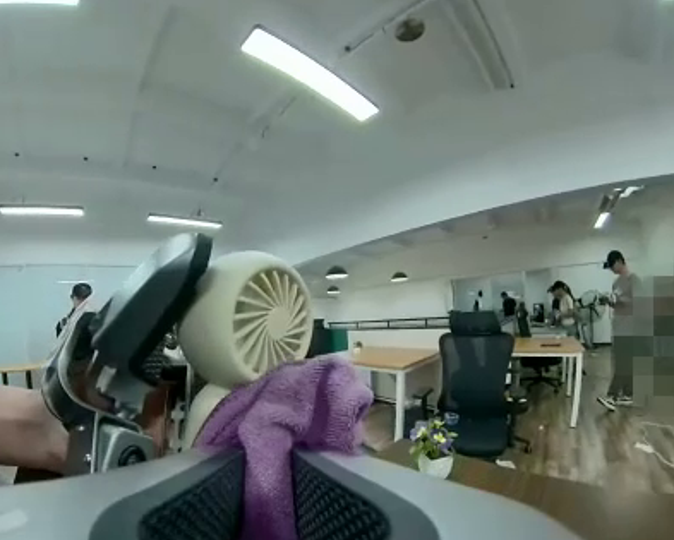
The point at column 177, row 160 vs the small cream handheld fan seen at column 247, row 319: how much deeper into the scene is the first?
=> 3.34 m.
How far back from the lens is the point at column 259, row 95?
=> 2.81 m.
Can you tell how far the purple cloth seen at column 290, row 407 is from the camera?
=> 0.09 m.
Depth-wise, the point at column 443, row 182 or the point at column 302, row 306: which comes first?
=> The point at column 302, row 306.
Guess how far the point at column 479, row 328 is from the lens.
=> 1.74 m.
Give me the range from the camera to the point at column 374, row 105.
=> 2.07 m.
